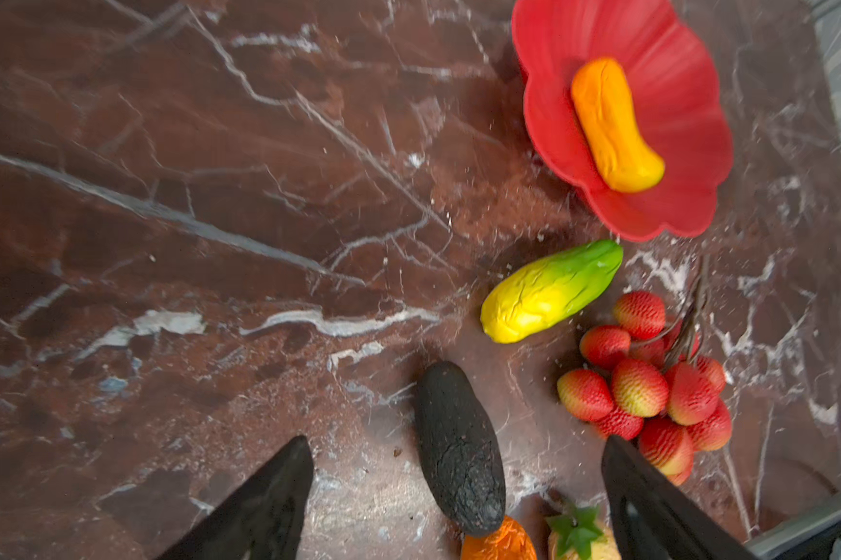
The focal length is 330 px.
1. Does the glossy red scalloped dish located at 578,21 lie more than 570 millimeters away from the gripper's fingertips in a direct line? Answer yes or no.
No
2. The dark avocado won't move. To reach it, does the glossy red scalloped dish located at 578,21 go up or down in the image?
Down
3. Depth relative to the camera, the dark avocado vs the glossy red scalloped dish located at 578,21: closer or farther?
Closer
